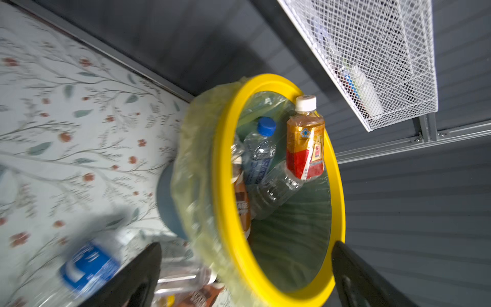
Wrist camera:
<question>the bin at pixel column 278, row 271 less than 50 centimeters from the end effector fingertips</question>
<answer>yes</answer>
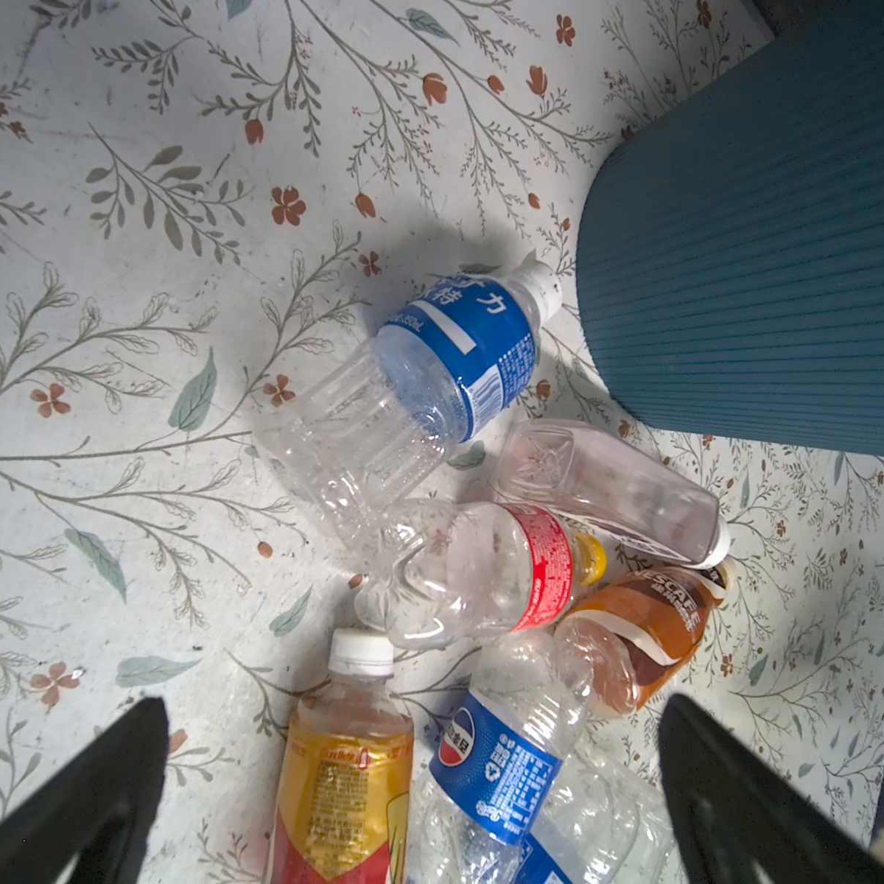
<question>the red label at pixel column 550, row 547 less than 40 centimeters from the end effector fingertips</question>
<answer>yes</answer>
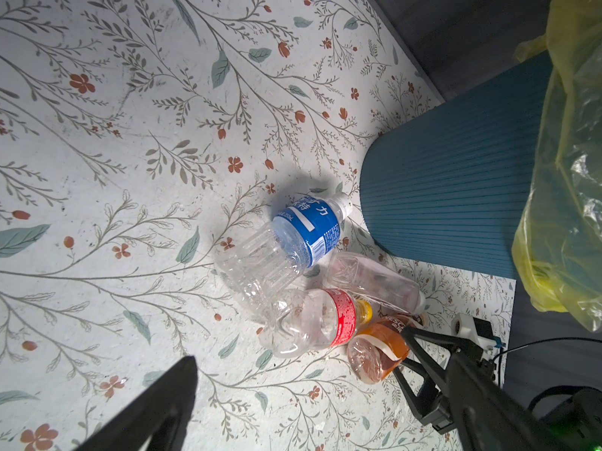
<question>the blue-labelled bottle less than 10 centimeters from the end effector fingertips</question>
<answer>no</answer>
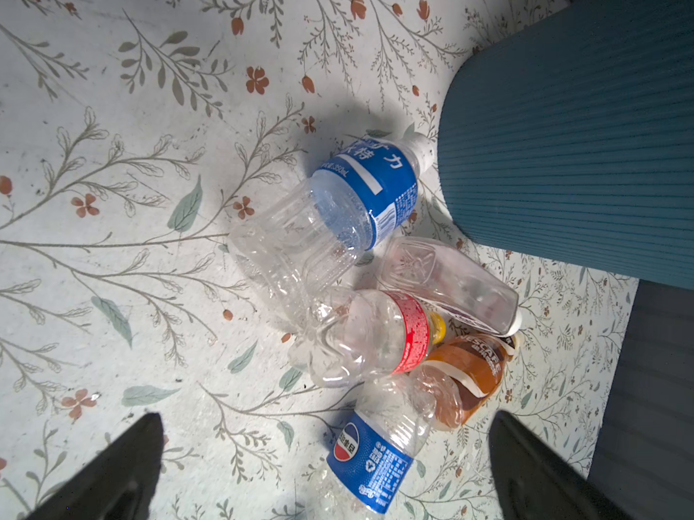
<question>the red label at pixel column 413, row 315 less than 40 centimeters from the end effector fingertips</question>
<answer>yes</answer>
